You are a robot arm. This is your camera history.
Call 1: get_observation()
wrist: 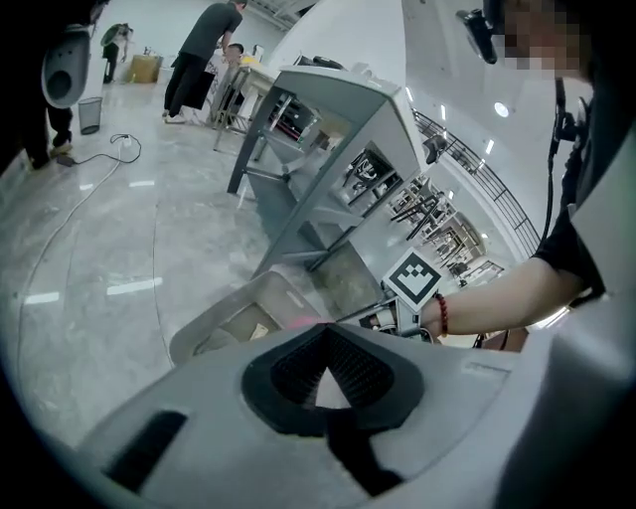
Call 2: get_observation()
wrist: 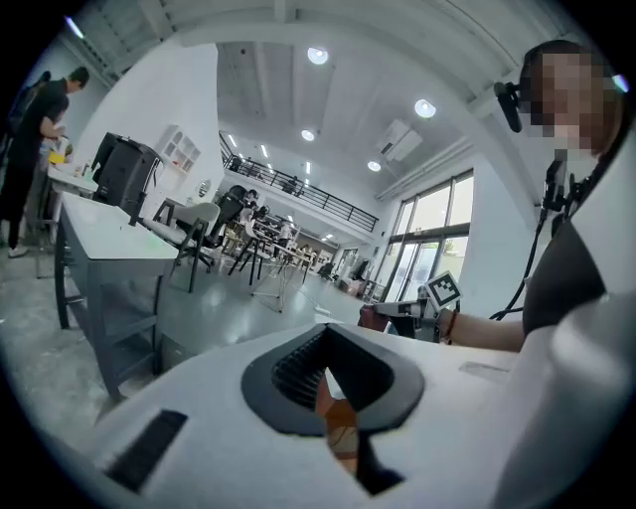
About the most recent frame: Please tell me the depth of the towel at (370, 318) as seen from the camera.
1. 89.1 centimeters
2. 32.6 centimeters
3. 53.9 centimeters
2.
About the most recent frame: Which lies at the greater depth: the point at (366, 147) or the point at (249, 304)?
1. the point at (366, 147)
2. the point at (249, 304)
1.
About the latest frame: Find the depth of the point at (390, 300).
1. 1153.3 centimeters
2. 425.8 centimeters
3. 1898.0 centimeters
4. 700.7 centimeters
2.
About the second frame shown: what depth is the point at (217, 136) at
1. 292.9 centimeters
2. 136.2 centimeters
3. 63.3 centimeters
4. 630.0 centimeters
1.
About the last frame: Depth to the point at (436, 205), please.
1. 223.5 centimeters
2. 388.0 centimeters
2.
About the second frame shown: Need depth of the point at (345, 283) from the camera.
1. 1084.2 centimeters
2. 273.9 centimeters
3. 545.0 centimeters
3.
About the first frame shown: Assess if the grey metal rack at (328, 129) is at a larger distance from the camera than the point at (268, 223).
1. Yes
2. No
2.
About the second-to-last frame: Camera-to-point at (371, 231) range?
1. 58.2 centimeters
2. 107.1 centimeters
2.
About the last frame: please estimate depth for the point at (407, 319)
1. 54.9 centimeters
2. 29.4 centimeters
2.
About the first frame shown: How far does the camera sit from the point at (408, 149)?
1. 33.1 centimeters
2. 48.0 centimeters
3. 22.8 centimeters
1.
